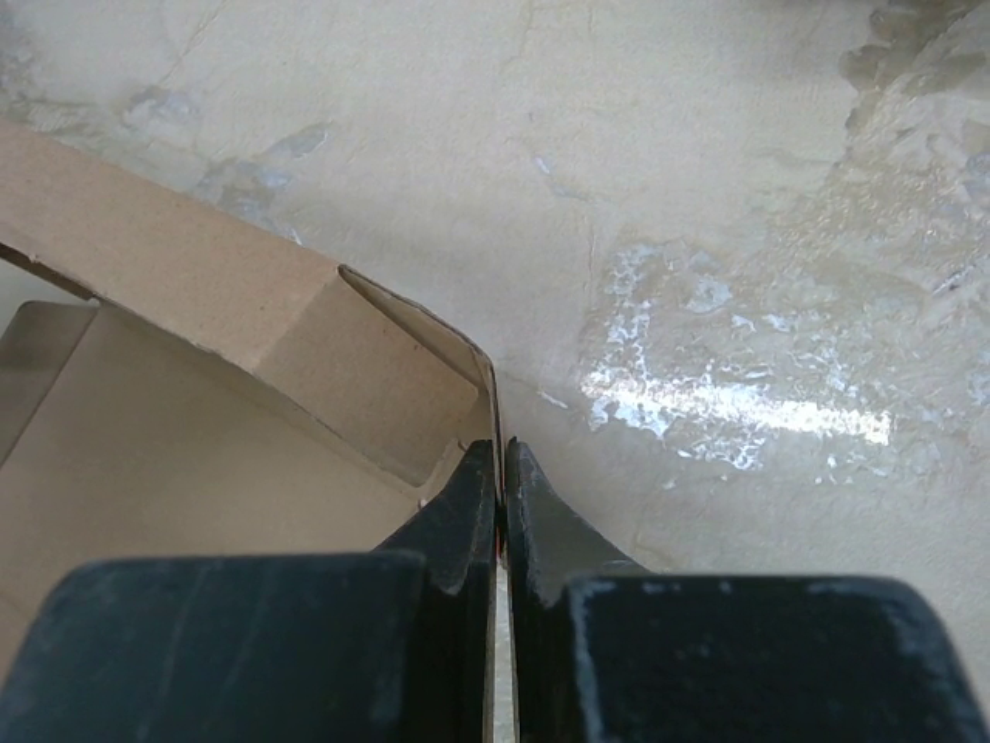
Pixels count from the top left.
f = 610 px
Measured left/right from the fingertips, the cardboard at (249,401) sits eleven centimetres to the left.
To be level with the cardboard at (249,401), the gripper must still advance eight centimetres.
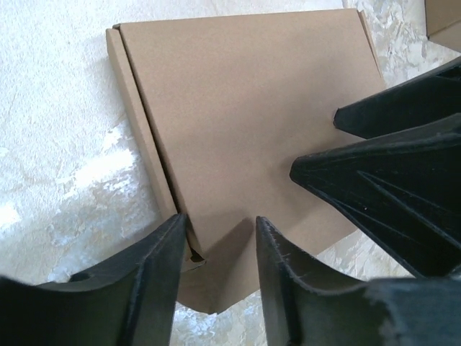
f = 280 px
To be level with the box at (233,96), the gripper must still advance six centimetres.
